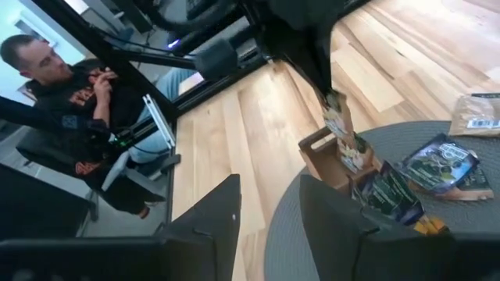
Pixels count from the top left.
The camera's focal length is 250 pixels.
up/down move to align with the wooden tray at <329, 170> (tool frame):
116 millimetres down
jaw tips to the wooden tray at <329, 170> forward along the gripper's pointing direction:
241 millimetres
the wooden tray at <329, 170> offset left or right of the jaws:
110 millimetres to the right
